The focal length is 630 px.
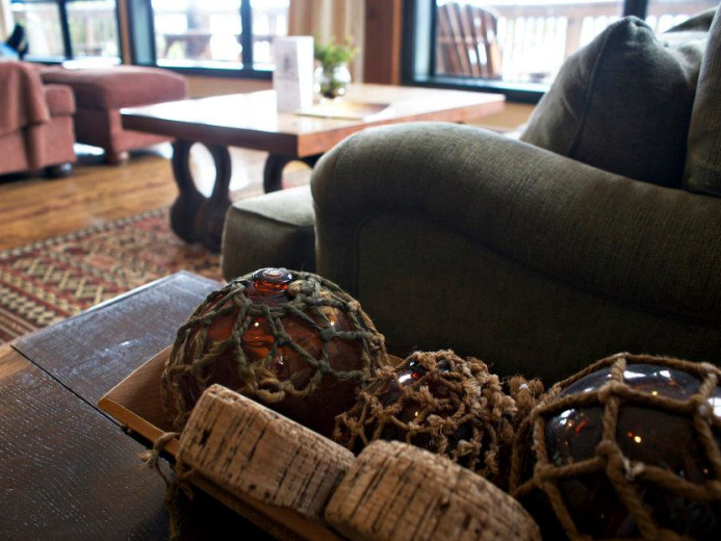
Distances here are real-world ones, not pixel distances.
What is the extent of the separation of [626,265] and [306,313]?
0.43 meters

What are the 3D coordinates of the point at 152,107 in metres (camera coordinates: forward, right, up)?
(2.21, -0.73, 0.57)

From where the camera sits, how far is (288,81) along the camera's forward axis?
2179mm

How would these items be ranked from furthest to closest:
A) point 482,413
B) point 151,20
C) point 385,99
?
point 151,20
point 385,99
point 482,413

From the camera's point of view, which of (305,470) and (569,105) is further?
(569,105)

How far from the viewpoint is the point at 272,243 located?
1164mm

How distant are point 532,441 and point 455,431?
0.05 meters

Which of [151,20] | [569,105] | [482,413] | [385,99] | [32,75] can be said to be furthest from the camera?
[151,20]

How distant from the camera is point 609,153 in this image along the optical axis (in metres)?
0.86

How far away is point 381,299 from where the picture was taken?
39.5 inches

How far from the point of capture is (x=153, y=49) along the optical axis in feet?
18.1

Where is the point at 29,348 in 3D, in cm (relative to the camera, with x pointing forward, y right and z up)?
(81, -43, -10)

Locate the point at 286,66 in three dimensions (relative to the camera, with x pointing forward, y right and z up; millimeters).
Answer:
(2175, -255, 704)

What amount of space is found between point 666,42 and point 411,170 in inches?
26.2

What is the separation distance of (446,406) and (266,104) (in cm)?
206

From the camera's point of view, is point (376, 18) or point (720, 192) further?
point (376, 18)

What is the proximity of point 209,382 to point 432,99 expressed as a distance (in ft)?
7.12

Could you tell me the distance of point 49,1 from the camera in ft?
20.1

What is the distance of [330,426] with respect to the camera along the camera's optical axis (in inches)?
19.5

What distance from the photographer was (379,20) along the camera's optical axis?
12.9 ft

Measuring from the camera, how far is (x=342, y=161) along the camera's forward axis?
919 mm

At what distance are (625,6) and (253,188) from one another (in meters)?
2.12

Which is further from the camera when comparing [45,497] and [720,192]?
[720,192]
